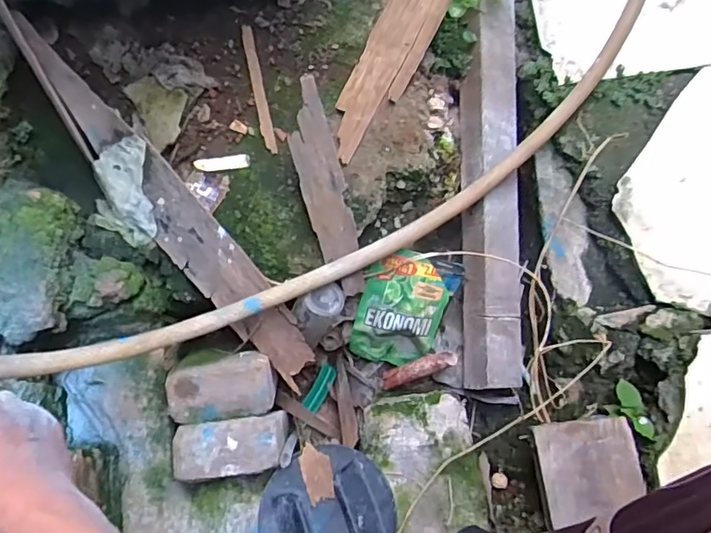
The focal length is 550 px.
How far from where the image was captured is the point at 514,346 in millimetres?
616

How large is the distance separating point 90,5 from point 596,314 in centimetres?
64.6

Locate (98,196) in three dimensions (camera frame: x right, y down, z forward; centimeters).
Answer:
(-27.5, -7.5, 58.5)

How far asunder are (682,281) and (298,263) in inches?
15.92

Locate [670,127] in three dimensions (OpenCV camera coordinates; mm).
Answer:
(356, -157, 617)

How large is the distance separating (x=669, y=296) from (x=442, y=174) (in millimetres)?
276

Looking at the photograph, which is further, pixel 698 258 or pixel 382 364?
pixel 382 364

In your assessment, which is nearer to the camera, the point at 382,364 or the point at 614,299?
the point at 614,299

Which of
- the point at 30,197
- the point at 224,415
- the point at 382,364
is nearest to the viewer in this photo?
the point at 30,197

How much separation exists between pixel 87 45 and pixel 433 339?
1.679 ft

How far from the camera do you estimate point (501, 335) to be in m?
0.609

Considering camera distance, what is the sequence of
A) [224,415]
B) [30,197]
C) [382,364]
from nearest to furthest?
[30,197], [224,415], [382,364]

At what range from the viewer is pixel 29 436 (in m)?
0.345

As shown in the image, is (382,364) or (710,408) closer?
(710,408)

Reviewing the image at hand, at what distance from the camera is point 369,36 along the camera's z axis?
610 millimetres

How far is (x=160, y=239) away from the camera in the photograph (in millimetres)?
580

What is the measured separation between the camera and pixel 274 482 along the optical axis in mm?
575

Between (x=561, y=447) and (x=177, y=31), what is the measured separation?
60.8cm

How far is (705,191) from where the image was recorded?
1.970 feet

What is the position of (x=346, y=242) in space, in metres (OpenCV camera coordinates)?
(-0.010, -0.026, 0.585)

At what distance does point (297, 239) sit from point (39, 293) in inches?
9.86

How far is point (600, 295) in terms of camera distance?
61.3cm

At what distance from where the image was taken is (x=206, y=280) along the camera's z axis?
58.7 cm
